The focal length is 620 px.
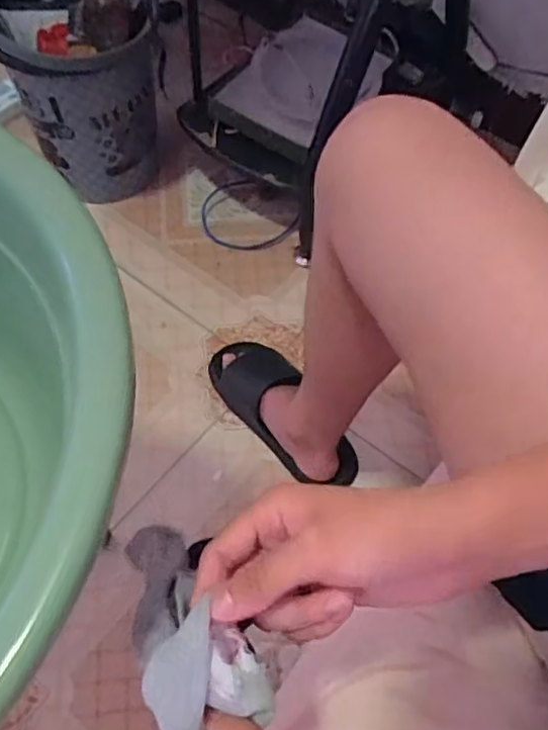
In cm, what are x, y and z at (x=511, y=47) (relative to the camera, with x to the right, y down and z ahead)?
(41.7, -56.0, 112.8)

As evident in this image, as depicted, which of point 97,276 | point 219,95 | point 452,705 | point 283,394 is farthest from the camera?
point 219,95

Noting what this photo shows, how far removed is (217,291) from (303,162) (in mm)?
261

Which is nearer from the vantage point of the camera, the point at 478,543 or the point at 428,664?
the point at 478,543

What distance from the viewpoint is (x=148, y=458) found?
899 millimetres

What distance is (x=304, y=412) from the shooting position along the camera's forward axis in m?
0.744

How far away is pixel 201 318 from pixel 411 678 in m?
0.742

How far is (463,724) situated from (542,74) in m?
1.185

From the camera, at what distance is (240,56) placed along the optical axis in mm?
1440

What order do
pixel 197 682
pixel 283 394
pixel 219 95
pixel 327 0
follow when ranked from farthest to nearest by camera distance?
pixel 327 0, pixel 219 95, pixel 283 394, pixel 197 682

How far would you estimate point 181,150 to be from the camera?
1371mm

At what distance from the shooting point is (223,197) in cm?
123.7

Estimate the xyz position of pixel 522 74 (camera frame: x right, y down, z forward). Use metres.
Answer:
(0.471, -0.552, 1.215)

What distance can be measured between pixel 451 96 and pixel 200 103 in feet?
1.670

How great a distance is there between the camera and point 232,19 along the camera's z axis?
5.329ft

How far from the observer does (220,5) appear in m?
1.608

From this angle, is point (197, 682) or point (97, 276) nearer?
point (197, 682)

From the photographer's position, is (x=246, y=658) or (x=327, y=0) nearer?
(x=246, y=658)

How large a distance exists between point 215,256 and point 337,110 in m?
0.340

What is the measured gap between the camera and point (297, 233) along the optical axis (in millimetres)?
1157

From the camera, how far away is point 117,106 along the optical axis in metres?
1.062

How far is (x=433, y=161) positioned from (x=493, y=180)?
45 mm

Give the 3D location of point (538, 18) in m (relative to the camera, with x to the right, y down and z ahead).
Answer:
(0.430, -0.564, 1.046)
